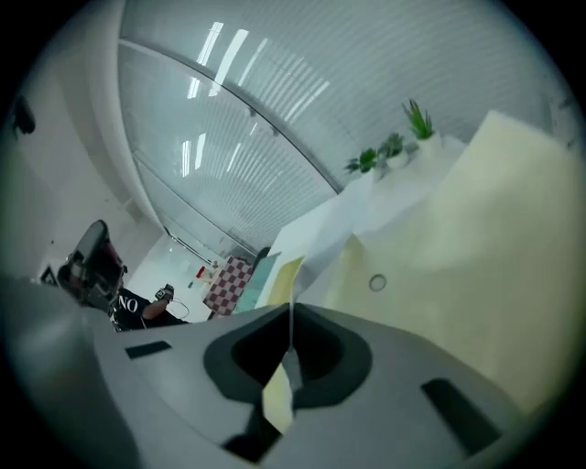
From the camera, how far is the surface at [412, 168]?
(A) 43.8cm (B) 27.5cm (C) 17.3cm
B
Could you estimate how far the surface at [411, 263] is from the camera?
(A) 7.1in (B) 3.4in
A
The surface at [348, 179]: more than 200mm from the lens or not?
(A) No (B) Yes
B
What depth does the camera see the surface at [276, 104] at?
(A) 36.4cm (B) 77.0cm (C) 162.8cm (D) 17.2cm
A
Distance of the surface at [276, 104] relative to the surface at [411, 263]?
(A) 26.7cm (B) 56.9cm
B
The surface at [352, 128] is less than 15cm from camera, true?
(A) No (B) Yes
A
